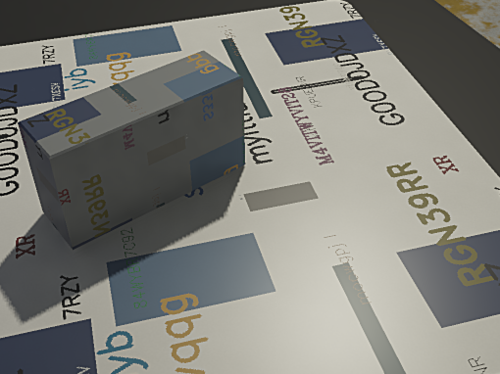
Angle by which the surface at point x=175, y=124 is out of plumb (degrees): 0
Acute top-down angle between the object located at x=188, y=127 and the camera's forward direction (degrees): 53
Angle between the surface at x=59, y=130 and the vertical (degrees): 90
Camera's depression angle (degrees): 41
